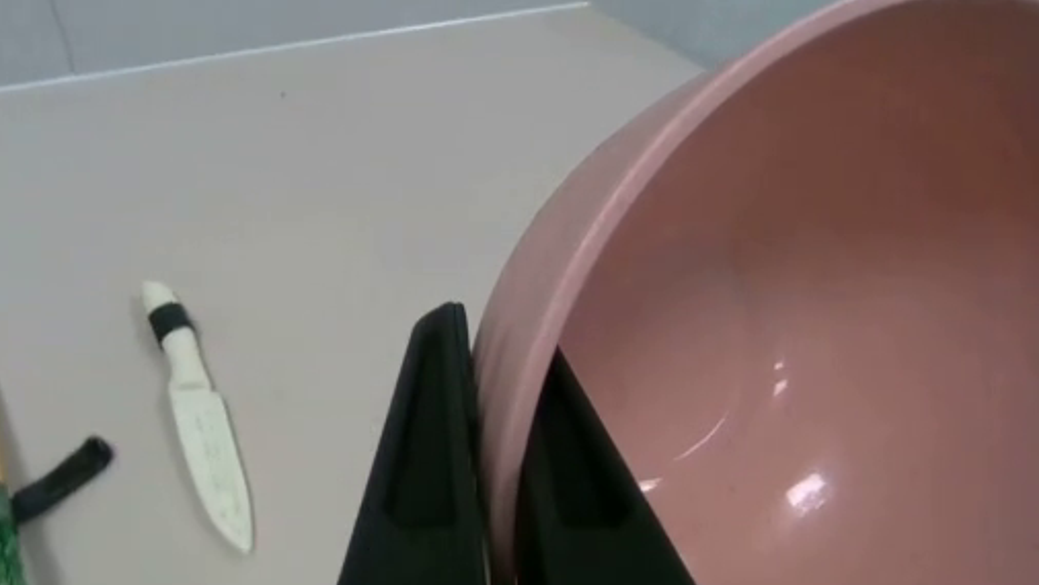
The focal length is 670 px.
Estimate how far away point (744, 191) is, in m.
0.138
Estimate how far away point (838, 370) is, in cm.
15.8
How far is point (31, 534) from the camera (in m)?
0.319
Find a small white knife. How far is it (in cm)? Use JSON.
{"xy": [206, 427], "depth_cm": 36.1}
